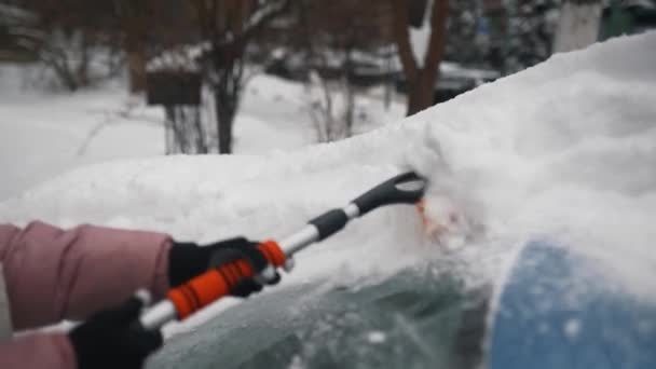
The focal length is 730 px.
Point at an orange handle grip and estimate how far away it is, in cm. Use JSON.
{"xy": [219, 282], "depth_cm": 100.1}
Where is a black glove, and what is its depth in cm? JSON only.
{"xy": [217, 257], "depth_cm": 106.8}
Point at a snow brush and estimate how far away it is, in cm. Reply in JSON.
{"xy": [277, 251], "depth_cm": 107.9}
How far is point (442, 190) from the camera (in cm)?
116.8
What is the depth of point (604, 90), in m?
1.159
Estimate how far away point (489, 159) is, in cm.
115.1
